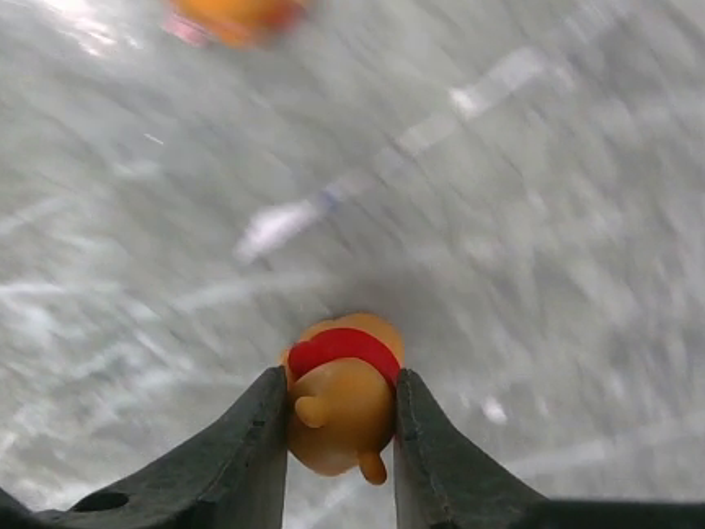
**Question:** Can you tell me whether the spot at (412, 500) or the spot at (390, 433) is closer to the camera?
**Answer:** Closer: the spot at (412, 500)

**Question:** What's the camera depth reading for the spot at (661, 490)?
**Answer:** The depth is 213 mm.

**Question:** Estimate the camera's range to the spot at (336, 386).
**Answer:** The depth is 137 mm.

